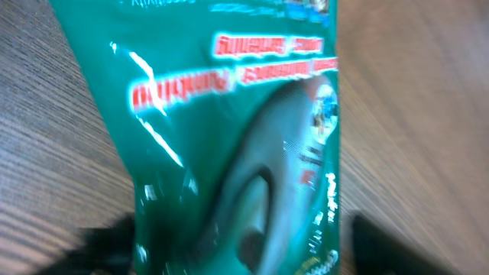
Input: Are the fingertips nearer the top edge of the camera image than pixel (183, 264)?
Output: Yes.
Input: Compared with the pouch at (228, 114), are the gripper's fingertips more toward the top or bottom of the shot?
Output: The gripper's fingertips are closer to the bottom edge than the pouch at (228, 114).
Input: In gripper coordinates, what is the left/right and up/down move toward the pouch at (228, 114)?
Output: To center the pouch at (228, 114) on the tool axis, the gripper moves 0.006 metres to the left and 0.036 metres up.
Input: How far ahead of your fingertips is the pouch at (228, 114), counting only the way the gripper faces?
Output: The pouch at (228, 114) lies ahead of the gripper tips, along the gripper axis, by 0.024 metres.
